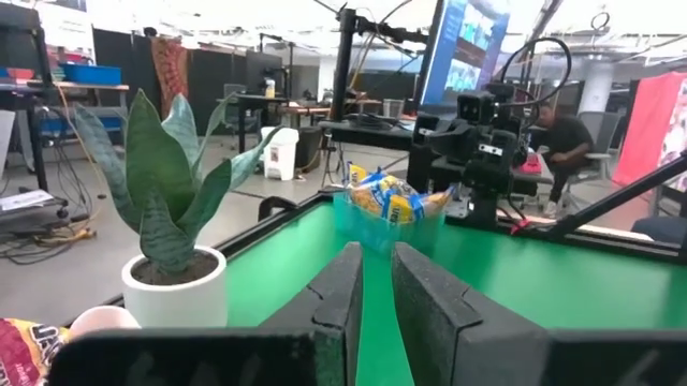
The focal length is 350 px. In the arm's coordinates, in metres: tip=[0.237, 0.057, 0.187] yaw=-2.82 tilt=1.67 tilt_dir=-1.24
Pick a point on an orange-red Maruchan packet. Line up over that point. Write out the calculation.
Orange-red Maruchan packet: pixel (32, 341)
Going straight down, the gripper lands: below the picture
Gap right in the picture ~ -0.192 m
Gap up in the picture ~ 0.076 m
Picture right, in the arm's axes = (cos(yaw), sin(yaw)) = (cos(-2.82), sin(-2.82)) = (-0.949, -0.316)
Picture up, in the arm's axes = (-sin(yaw), cos(yaw)) = (0.316, -0.949)
Move = gap right * picture right + gap up * picture up = -0.192 * (-0.949, -0.316) + 0.076 * (0.316, -0.949) = (0.206, -0.011) m
Target = tip + move = (0.237, 0.057) + (0.206, -0.011) = (0.443, 0.046) m
Distance to move = sqrt(0.206**2 + (-0.011)**2) = 0.206 m
Lined up before moving (within 0.02 m)? 0.206 >= 0.02, so no
